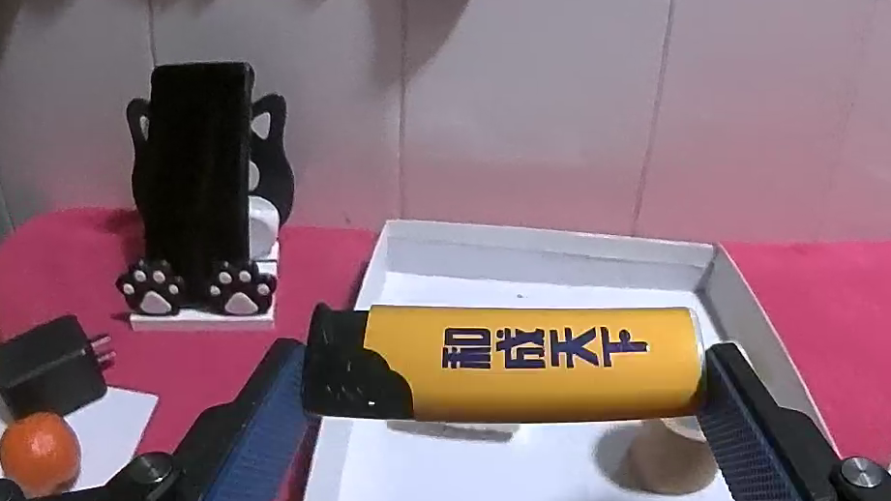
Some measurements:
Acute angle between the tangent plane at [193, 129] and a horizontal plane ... 57 deg
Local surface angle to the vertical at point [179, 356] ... 90 deg
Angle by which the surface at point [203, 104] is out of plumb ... 32 deg
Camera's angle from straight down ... 57 deg
